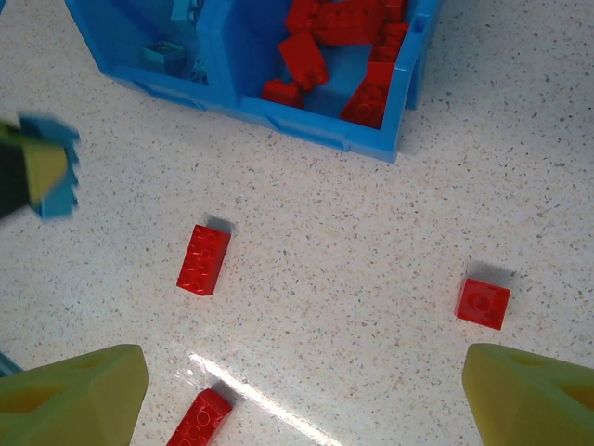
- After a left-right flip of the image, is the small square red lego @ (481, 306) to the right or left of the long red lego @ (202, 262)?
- left
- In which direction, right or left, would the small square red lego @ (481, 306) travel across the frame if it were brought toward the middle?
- left
